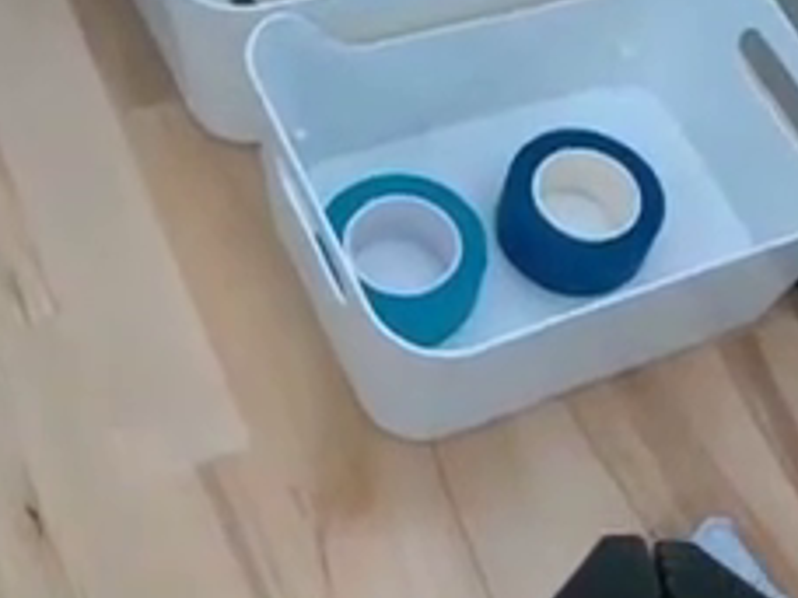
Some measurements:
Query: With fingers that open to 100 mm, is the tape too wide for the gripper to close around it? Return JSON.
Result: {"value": false}
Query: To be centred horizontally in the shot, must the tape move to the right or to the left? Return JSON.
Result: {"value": "left"}
